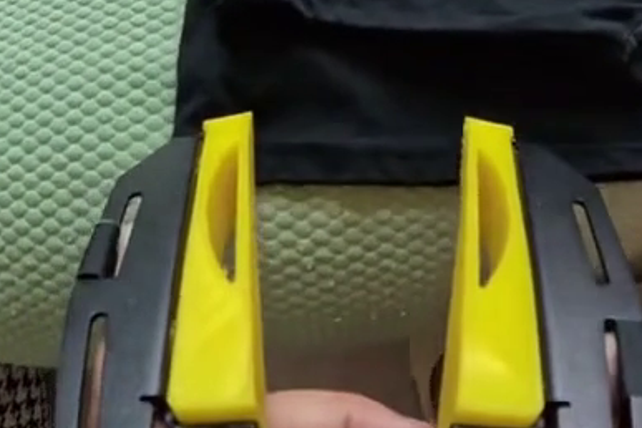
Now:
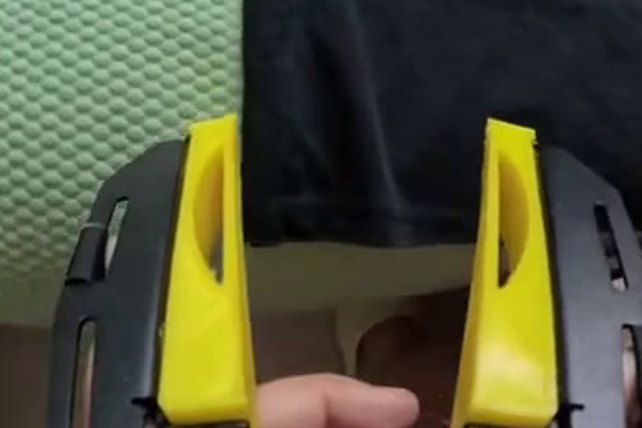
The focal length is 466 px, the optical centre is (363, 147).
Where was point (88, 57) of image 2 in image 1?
[48, 107]
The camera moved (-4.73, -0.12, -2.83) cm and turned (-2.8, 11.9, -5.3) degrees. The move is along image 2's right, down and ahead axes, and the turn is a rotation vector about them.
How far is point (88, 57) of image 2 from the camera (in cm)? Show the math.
In image 1: (48, 107)
Lens distortion: too large to triangulate
Depth ≈ 15.7 cm
